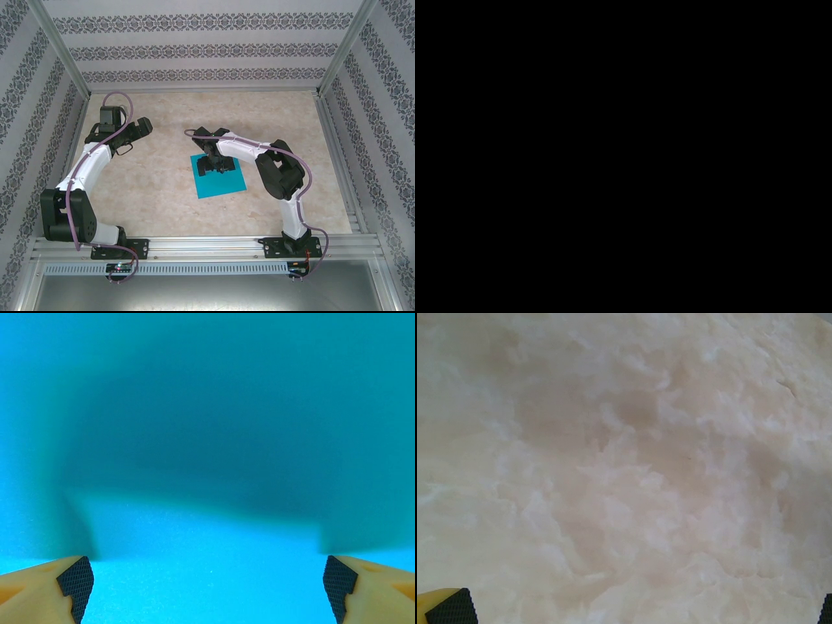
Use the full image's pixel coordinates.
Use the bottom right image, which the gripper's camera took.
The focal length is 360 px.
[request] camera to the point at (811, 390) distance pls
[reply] Somewhere near 0.374 m.
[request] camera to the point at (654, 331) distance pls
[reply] Somewhere near 0.317 m.
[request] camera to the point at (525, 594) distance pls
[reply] Somewhere near 0.229 m.
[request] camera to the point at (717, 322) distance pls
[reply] Somewhere near 0.347 m.
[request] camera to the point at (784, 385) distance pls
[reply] Somewhere near 0.361 m.
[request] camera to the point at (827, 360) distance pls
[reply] Somewhere near 0.396 m.
